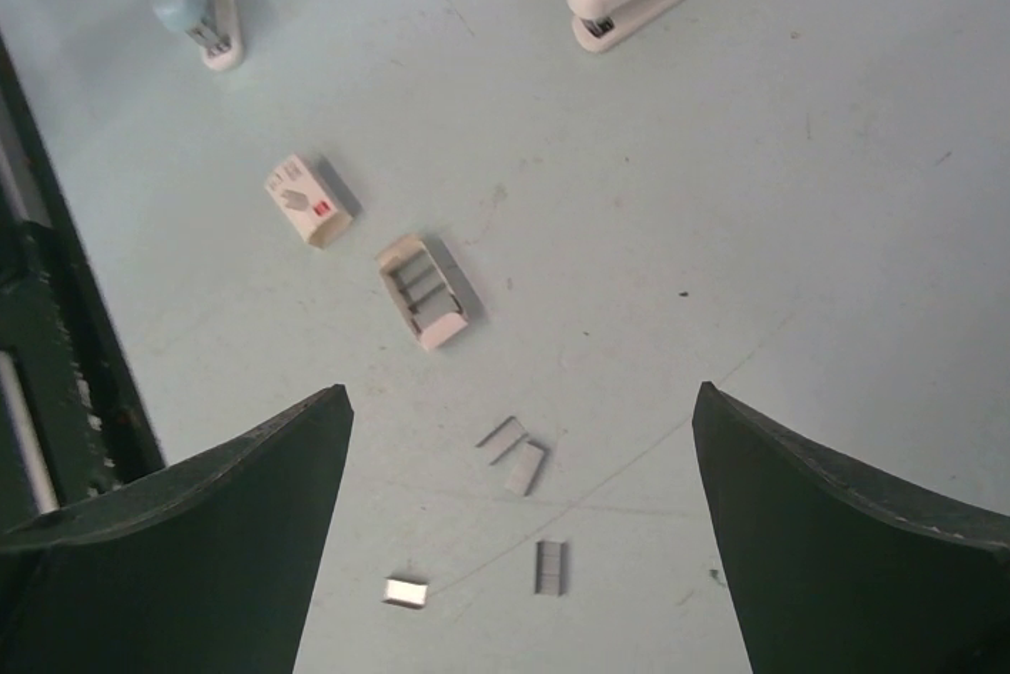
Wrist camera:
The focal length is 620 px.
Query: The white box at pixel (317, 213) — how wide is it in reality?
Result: roughly 3.0cm
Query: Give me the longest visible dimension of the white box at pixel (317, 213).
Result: roughly 5.7cm
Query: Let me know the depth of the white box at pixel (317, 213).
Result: roughly 37.1cm
